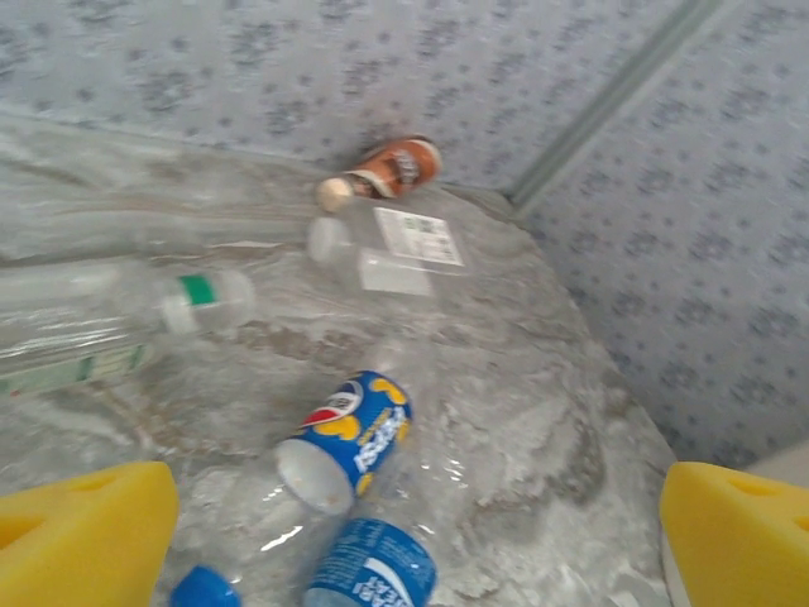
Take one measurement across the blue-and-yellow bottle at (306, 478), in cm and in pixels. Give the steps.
True size ~ 5.9 cm
Edge pixels: (268, 452), (349, 508)
Apparent size = sqrt((349 - 268)**2 + (508 - 452)**2) = 98 px
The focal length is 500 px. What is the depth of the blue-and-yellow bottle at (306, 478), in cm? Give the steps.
Distance from the camera = focal length * true size / apparent size = 500 * 5.9 / 98 = 30.1 cm
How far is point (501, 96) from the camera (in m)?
0.619
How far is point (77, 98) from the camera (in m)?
0.398
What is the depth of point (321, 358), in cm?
39.7
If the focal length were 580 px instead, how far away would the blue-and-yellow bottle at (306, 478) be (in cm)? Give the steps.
Distance from the camera = focal length * true size / apparent size = 580 * 5.9 / 98 = 34.9 cm
